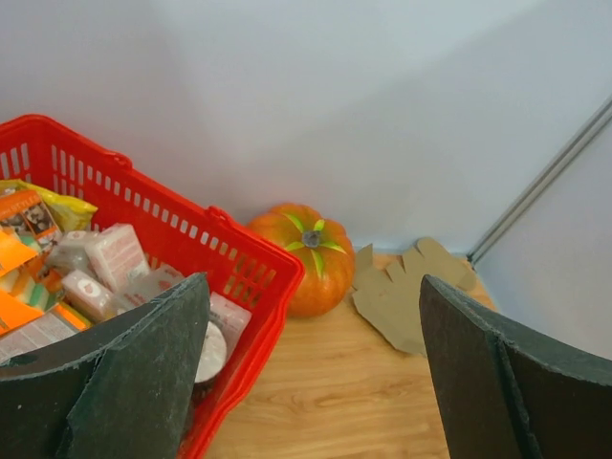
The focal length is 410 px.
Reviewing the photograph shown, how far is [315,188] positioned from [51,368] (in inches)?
31.11

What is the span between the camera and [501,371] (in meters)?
0.083

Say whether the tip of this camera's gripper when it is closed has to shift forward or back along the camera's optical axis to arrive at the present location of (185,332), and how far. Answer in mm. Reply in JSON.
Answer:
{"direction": "back", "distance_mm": 28}

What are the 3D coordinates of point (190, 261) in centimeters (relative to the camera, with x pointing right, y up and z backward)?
(-17.3, -4.8, -62.8)

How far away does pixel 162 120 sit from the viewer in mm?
663

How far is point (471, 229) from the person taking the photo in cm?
109.0

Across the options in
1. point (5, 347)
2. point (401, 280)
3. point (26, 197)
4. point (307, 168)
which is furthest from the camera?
point (401, 280)

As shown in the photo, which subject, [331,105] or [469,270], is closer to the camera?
[331,105]

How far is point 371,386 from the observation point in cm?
74.6

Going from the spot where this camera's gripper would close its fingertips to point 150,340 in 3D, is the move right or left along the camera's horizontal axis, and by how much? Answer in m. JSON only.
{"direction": "left", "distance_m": 0.038}

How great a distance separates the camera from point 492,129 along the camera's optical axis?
841 millimetres

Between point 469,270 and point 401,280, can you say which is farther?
point 469,270

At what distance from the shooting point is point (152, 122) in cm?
66.1

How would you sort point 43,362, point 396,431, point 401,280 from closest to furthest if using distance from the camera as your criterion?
point 43,362 < point 396,431 < point 401,280

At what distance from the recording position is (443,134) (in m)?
0.820

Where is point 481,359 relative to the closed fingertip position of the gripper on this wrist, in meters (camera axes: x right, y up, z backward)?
(0.037, -0.011, 0.056)

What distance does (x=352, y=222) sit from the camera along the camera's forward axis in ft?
3.117

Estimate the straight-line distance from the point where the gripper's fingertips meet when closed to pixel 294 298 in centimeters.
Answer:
57.4

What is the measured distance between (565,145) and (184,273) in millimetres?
877

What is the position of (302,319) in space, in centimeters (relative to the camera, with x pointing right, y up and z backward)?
(-0.6, -17.5, -79.9)

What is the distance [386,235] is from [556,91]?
18.43 inches

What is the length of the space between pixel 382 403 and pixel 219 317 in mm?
346

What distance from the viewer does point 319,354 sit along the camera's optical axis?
0.756 m

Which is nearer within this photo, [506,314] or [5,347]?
[5,347]

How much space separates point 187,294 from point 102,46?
1.863 ft

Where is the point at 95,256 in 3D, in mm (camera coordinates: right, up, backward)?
(-293, -38, -579)

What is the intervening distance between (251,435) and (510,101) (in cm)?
76.3
